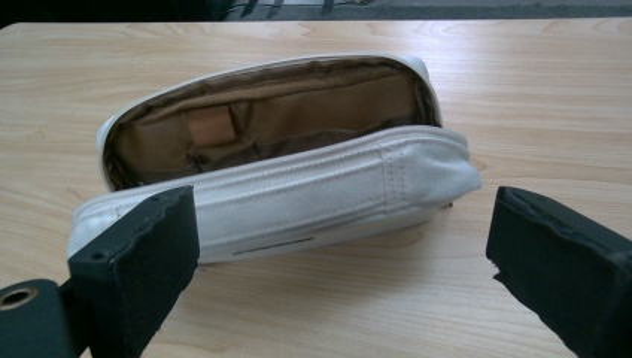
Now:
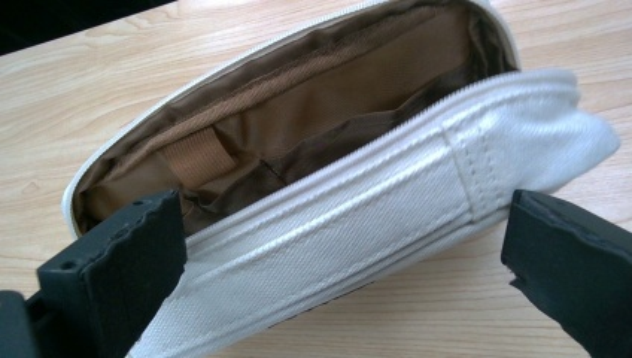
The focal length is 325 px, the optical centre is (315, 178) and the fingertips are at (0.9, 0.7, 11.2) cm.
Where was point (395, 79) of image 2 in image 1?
[360, 109]
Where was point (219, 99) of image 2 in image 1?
[239, 87]
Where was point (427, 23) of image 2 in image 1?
[387, 78]
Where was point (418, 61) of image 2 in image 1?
[378, 102]
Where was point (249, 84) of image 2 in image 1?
[262, 83]
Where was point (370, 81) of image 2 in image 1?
[342, 105]
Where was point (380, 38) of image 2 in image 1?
[356, 78]
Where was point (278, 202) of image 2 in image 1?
[265, 166]
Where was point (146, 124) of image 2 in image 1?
[185, 89]
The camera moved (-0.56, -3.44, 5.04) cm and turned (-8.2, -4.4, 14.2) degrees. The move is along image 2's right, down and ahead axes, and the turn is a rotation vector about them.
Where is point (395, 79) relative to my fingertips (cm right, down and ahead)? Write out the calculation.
Match in image 1: (360, 109)
Lens distortion: small
With the camera's turn undone = (360, 109) rotated by (8.2, 4.4, -14.2) degrees = (363, 45)
Parallax in y = 45 - 79 = -34 px
Pixels from centre = 45 - 178 = -133 px
Depth = (focal length * move down - pixels from centre * move ahead) / parallax = (325 * (-3.44) - (-133) * 5.04) / (-34) = (-1118 - (-670.32)) / (-34) = -447.68 / (-34) = 13.2 cm
Right of the camera = (x - centre x) * depth / focal length = (395 - 315) * 13.2 / 325 = 3.2 cm
Down from the camera = (y - centre y) * depth / focal length = (79 - 178) * 13.2 / 325 = -4.0 cm
From the fingertips = (right, down, depth) - fingertips = (3.2, -4.0, 13.2) - (0.9, 0.7, 11.2) = (2.3, -4.7, 2.0) cm
Would closing now pinch that exact spot? no
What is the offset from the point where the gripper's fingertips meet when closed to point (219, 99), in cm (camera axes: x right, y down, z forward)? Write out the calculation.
Match in image 1: (239, 87)
Lens distortion: small
With the camera's turn undone = (239, 87) rotated by (8.2, 4.4, -14.2) degrees = (235, 57)
Parallax in y = 57 - 99 = -42 px
Pixels from centre = 57 - 178 = -121 px
Depth = (focal length * move down - pixels from centre * move ahead) / parallax = (325 * (-3.44) - (-121) * 5.04) / (-42) = (-1118 - (-609.84)) / (-42) = -508.16 / (-42) = 12.1 cm
Right of the camera = (x - centre x) * depth / focal length = (219 - 315) * 12.1 / 325 = -3.6 cm
Down from the camera = (y - centre y) * depth / focal length = (99 - 178) * 12.1 / 325 = -2.9 cm
From the fingertips = (right, down, depth) - fingertips = (-3.6, -2.9, 12.1) - (0.9, 0.7, 11.2) = (-4.5, -3.6, 0.9) cm
Would closing now pinch that exact spot? no
